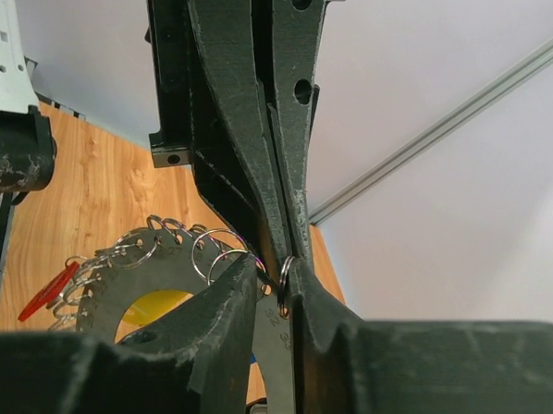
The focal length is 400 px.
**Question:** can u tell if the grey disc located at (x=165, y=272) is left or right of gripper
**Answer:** Easy: left.

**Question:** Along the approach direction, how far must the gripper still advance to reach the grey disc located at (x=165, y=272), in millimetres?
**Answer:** The grey disc located at (x=165, y=272) is 6 mm ahead.

